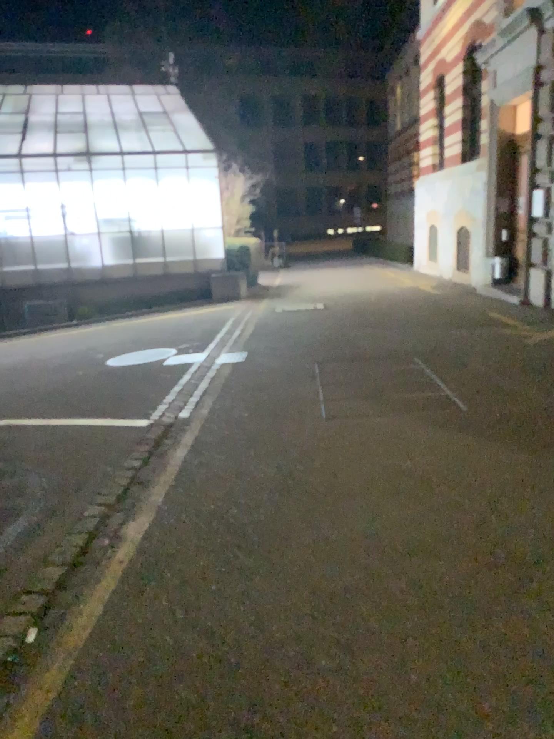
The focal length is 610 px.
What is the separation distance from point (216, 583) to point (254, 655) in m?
0.53

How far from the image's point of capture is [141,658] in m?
2.26

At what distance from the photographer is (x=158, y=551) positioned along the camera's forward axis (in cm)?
304

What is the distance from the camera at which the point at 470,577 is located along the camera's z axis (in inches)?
102

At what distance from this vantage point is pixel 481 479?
140 inches

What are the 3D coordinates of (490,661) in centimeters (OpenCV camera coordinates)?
(74, 103, 209)

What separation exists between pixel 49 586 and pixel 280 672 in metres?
1.25

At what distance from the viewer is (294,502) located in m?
3.48

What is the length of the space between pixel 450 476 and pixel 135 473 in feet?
6.73

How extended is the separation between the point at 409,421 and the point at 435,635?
254cm

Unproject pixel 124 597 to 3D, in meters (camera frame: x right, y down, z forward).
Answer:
(-0.66, 1.03, 2.66)

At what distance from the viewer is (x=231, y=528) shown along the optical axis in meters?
3.22

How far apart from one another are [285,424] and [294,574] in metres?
2.22

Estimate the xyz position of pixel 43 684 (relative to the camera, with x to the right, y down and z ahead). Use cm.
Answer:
(-82, 114, 214)

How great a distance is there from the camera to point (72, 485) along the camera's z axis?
3.94 meters

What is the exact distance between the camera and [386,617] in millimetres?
2361

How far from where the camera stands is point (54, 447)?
463 centimetres
